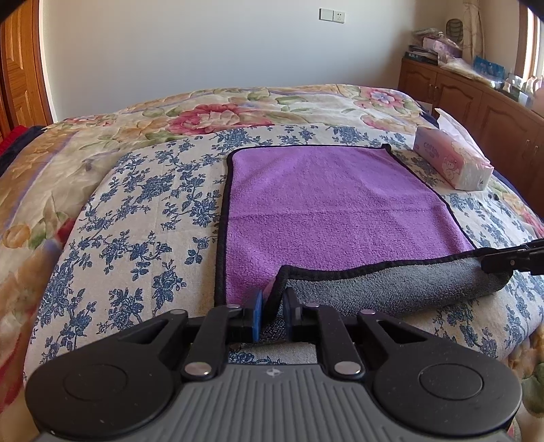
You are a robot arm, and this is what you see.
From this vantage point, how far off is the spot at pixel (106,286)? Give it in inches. Its depth is about 7.3 in.
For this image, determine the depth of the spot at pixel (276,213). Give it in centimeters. Estimated at 26.0 cm.
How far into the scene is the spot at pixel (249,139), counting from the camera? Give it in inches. Roughly 17.0 in from the viewpoint.
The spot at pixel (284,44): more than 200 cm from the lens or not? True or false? False.
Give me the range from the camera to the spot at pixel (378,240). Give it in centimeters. It's 23.5 cm away.
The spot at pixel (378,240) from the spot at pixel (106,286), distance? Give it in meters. About 0.258 m.
